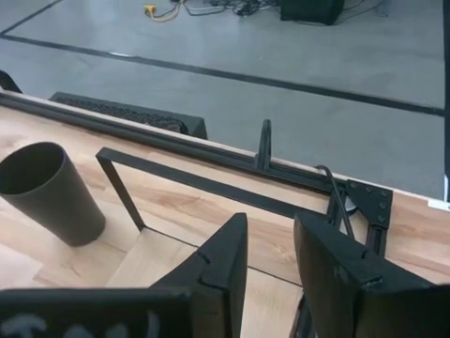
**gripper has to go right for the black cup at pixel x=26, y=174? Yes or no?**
No

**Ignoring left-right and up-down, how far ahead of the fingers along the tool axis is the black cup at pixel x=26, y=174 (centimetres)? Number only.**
23.9

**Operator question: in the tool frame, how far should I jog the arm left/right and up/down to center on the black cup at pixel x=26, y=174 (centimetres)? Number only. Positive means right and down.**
-26.7, 7.5

